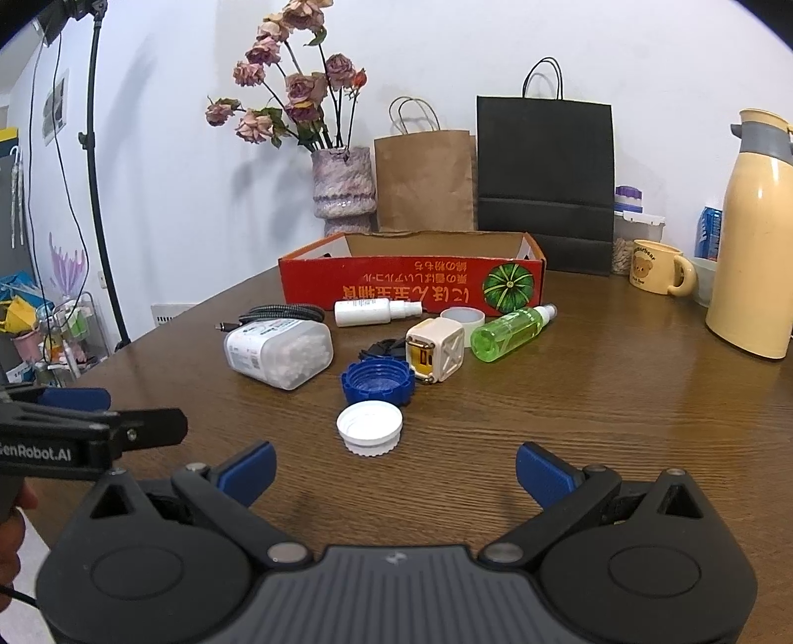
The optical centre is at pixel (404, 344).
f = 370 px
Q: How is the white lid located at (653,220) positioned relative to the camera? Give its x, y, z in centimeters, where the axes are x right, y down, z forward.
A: (46.3, -25.0, 51.3)
